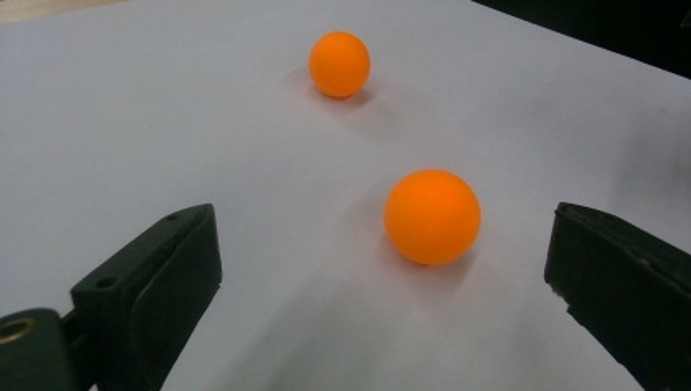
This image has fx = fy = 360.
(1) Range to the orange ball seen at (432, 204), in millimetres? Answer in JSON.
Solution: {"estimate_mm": 134}
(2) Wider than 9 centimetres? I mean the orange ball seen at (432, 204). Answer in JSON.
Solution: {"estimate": false}
